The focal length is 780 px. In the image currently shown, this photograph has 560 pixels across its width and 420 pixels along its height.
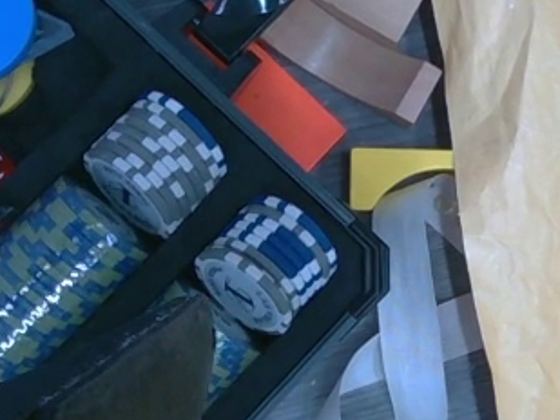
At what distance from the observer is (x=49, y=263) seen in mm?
271

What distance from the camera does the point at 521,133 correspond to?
0.294m

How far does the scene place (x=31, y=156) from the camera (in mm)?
288

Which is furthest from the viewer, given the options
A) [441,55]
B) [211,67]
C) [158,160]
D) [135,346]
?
[441,55]

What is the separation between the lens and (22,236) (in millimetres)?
274

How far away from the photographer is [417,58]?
32.5 centimetres

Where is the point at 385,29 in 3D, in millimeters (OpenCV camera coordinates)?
(42, -72, 310)

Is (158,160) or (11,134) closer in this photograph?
(158,160)

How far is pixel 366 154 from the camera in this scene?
1.010ft

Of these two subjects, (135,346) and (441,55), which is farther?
(441,55)

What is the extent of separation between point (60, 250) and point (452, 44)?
0.524 ft

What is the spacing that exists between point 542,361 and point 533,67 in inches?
4.69

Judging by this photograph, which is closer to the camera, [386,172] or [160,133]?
[160,133]

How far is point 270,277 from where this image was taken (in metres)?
0.273

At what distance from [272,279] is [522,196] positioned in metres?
0.104

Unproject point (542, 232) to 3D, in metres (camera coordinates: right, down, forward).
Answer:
(0.105, 0.009, 0.300)

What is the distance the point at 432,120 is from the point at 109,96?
12.8cm

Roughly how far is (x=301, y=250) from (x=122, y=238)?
0.059 meters

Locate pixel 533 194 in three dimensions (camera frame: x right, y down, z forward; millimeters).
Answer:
(100, -6, 297)

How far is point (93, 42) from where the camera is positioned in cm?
29.0

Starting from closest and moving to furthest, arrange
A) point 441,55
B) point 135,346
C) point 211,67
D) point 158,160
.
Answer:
point 135,346, point 158,160, point 211,67, point 441,55

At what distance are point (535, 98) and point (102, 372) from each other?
23.0 cm

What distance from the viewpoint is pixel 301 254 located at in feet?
0.897
